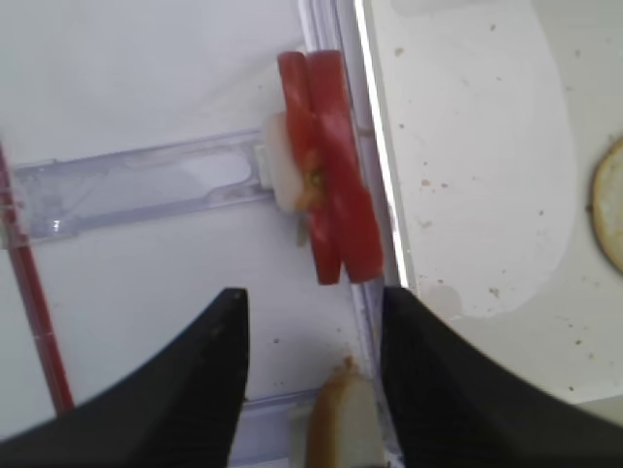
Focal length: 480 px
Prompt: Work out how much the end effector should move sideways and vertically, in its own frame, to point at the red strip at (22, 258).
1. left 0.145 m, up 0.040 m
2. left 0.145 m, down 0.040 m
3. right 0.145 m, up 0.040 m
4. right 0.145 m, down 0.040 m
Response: 2. left 0.145 m, down 0.040 m

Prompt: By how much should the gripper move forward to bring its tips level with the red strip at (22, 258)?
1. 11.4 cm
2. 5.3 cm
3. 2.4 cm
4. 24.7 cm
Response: 1. 11.4 cm

